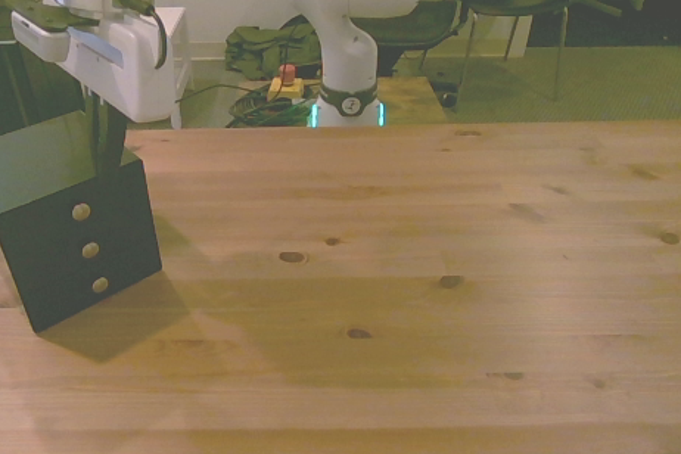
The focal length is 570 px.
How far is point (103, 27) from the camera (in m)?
0.48
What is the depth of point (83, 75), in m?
0.54
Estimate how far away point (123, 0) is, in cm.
47.2
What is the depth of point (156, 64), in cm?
45.6
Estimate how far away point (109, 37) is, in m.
0.47
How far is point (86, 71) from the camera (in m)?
0.53
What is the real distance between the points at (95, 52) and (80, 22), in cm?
2.8
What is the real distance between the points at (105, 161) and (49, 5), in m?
0.16
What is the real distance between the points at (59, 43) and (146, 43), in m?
0.16
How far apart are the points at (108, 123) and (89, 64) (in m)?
0.06
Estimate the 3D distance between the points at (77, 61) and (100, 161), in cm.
9.9
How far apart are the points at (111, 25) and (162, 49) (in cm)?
5.7
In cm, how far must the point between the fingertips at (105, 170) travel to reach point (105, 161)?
2.0
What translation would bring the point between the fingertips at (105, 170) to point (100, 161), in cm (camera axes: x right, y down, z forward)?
0.1, -0.9, -2.1
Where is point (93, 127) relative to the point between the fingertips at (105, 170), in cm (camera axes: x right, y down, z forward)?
-0.4, -4.2, -2.7
